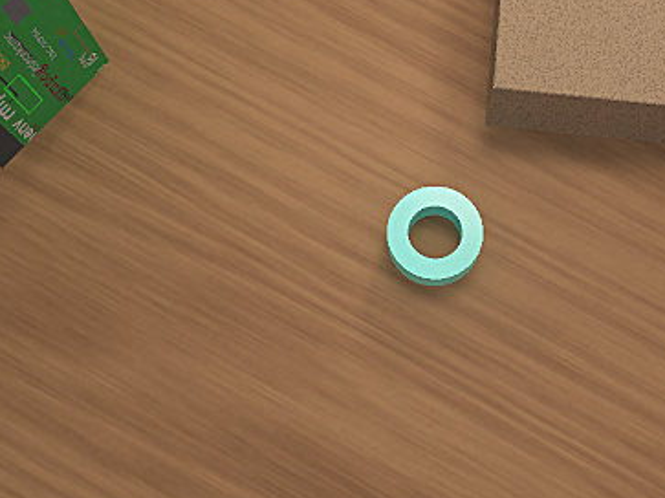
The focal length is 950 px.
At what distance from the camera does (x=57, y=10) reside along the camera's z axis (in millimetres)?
535

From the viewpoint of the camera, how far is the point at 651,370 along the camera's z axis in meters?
0.539

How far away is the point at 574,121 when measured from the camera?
0.559m

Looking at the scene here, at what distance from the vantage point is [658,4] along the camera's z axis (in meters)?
0.534

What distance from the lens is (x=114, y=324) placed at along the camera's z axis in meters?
0.569

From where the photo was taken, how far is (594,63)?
0.527m

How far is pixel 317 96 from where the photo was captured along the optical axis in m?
0.596
